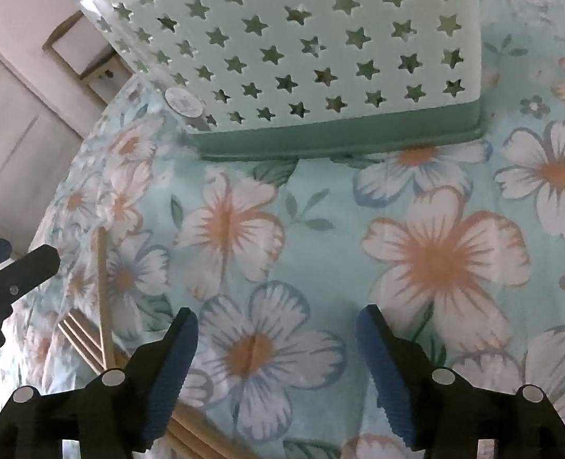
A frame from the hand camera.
| camera depth of the star-pierced mint plastic caddy @ (298, 47) | 11.6 cm. |
| the surface at (83, 87) compared to the surface at (117, 339), nearer | The surface at (117, 339). |
| dist the star-pierced mint plastic caddy @ (298, 47) to the surface at (56, 292) | 24.4 cm. |
| proximity winner the surface at (370, 420) vs the surface at (56, 292) | The surface at (370, 420). |
| measured distance the surface at (199, 62) to the surface at (83, 87) | 168.0 cm. |
